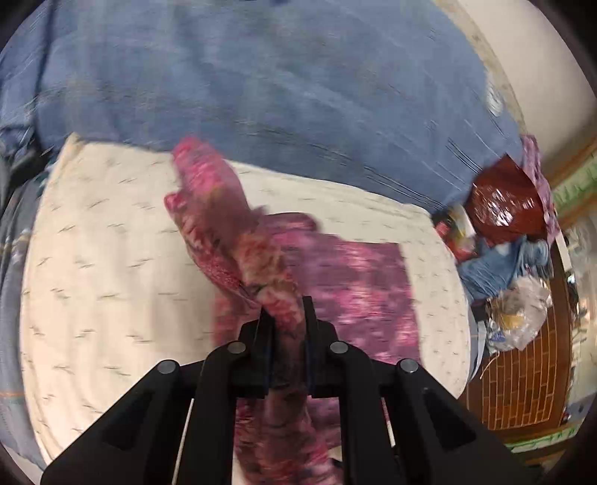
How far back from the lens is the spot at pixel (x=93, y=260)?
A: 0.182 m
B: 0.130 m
A
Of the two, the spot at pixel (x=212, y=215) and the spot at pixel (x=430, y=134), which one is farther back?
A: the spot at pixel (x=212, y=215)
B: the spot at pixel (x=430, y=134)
B
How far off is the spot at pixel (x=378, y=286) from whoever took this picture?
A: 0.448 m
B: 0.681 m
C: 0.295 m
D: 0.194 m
C
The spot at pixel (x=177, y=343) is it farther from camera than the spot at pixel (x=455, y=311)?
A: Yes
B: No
B
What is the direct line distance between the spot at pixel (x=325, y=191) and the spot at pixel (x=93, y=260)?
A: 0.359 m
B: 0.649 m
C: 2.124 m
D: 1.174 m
A
